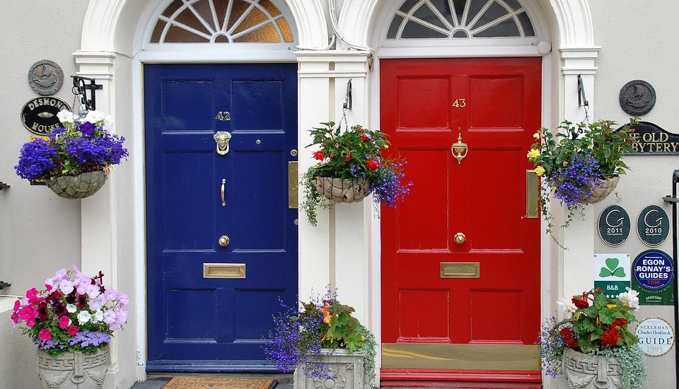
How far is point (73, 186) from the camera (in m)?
5.031
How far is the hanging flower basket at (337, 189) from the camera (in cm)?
488.7
